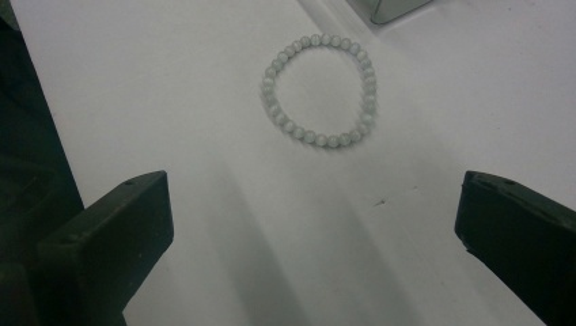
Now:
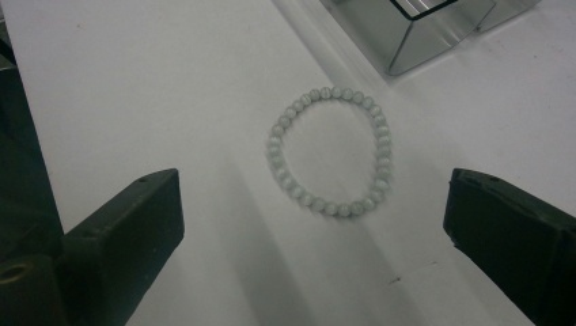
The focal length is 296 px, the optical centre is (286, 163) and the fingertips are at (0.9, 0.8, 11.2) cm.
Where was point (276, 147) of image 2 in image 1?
[269, 87]
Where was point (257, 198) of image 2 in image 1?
[252, 133]
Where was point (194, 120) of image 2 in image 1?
[192, 65]
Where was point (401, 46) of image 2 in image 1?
out of view
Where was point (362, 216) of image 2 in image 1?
[349, 147]
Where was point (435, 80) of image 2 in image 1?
[417, 30]
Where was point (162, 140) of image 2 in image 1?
[161, 84]
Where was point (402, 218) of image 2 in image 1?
[386, 148]
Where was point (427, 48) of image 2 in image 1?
out of view
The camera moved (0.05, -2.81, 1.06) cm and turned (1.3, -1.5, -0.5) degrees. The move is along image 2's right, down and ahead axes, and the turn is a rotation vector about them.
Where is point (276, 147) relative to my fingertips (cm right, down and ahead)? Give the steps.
Match in image 1: (269, 87)
Lens distortion: small
Corrected for the turn = (269, 87) rotated by (-1.3, 1.5, 0.5) degrees = (277, 94)
Shift in y = 94 − 147 = -53 px
Pixels from centre = 94 − 163 = -69 px
Depth = (focal length × move down − pixels from centre × move ahead) / shift = (296 × (-2.81) − (-69) × 1.06) / (-53) = (-831.76 − (-73.14)) / (-53) = -758.62 / (-53) = 14.3 cm
Right of the camera = (x − centre x) × depth / focal length = (276 − 286) × 14.3 / 296 = -0.5 cm
Down from the camera = (y − centre y) × depth / focal length = (147 − 163) × 14.3 / 296 = -0.8 cm
Offset = (right, down, depth) − fingertips = (-0.5, -0.8, 14.3) − (0.9, 0.8, 11.2) = (-1.4, -1.6, 3.1) cm
If I closed now, would that point be between the fingertips? no
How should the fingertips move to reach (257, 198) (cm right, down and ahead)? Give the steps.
Match in image 1: (252, 133)
Lens distortion: small
Corrected for the turn = (252, 133) rotated by (-1.3, 1.5, 0.5) degrees = (260, 140)
Shift in y = 140 − 198 = -58 px
Pixels from centre = 140 − 163 = -23 px
Depth = (focal length × move down − pixels from centre × move ahead) / shift = (296 × (-2.81) − (-23) × 1.06) / (-58) = (-831.76 − (-24.38)) / (-58) = -807.38 / (-58) = 13.9 cm
Right of the camera = (x − centre x) × depth / focal length = (257 − 286) × 13.9 / 296 = -1.4 cm
Down from the camera = (y − centre y) × depth / focal length = (198 − 163) × 13.9 / 296 = 1.6 cm
Offset = (right, down, depth) − fingertips = (-1.4, 1.6, 13.9) − (0.9, 0.8, 11.2) = (-2.3, 0.8, 2.7) cm
If I closed now, would that point be between the fingertips? no
